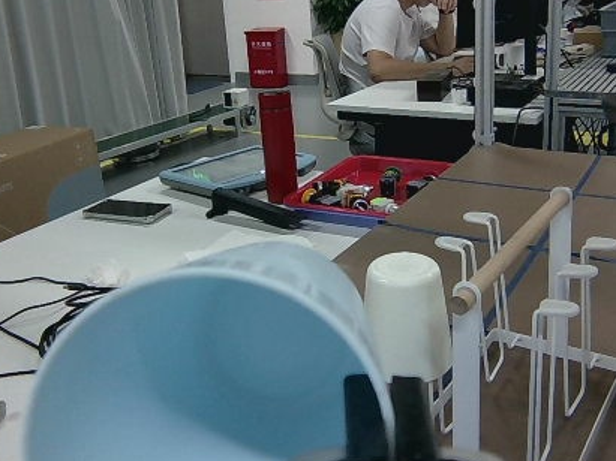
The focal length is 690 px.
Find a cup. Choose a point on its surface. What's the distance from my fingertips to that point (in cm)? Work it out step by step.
Where the fingertips would meet: pixel (394, 419), depth ≈ 16.0 cm
Cup: pixel (203, 373), depth ≈ 20.7 cm
Ahead = object depth - fingertip depth = 20.7 - 16.0 = 4.7 cm
Right of the fingertips ≈ -5.3 cm
Down from the fingertips ≈ 0.3 cm
Straight-line distance = sqrt(ahead^2 + right^2 + down^2) = sqrt(4.7^2 + (-5.3)^2 + 0.3^2) = 7.1 cm
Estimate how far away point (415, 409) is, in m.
0.14
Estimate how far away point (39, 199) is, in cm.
296.2
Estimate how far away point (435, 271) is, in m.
0.53
